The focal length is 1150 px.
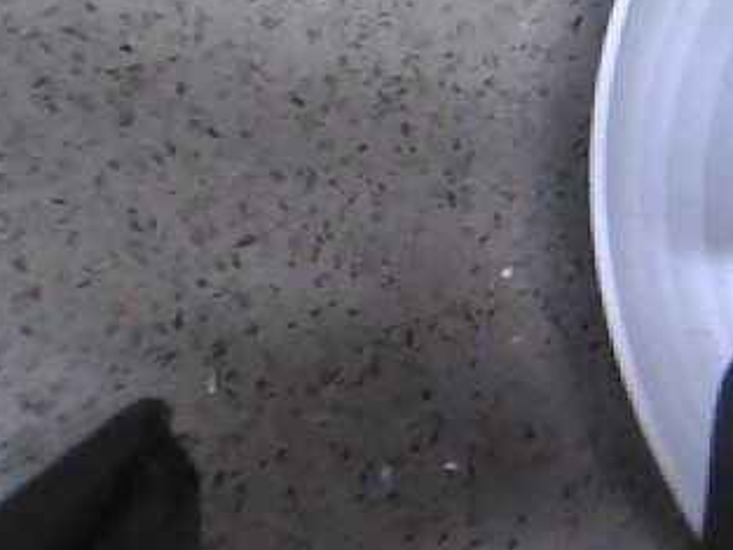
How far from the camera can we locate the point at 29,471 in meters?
0.217

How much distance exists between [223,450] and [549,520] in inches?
2.51

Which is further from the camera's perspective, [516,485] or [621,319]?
[516,485]

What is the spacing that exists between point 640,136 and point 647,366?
1.79 inches

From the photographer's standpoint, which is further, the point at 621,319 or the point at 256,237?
the point at 256,237

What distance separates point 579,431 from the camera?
0.738 ft

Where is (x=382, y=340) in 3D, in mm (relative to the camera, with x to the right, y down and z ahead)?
(3, 13, 224)

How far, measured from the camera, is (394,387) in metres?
0.223

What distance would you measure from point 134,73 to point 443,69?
0.199 ft

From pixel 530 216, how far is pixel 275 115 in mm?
55

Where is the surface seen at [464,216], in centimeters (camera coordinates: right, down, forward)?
(2.0, -1.2, 22.9)

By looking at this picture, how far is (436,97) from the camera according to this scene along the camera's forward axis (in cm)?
23.1

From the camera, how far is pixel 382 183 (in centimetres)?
22.8

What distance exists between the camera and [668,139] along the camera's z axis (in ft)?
0.735

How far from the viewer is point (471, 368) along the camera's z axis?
22.5cm

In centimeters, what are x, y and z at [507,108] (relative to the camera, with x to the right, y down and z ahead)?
(2.9, -3.4, 23.2)

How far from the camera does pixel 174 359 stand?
22.1 cm

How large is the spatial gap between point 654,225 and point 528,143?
32 millimetres

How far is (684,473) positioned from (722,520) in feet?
0.297

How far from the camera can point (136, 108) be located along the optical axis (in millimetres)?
226
